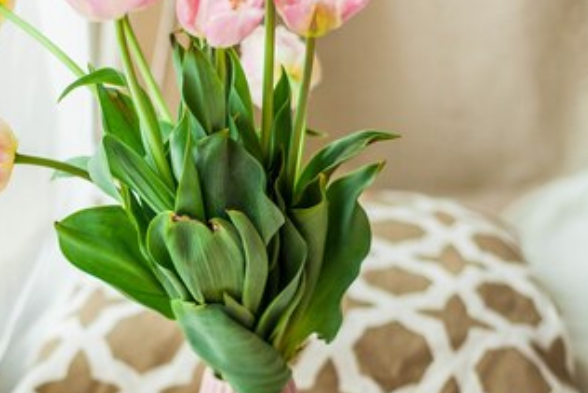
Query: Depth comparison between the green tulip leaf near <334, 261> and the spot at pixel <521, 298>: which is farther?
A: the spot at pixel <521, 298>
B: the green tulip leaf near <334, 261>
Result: A
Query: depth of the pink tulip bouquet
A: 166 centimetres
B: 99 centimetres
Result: A
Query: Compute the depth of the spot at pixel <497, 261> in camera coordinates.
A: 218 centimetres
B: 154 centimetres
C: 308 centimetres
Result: A
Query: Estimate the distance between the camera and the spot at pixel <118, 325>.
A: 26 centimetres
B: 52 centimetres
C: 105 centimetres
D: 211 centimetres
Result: D
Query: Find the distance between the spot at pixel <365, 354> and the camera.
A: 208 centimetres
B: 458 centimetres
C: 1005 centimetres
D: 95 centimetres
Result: A
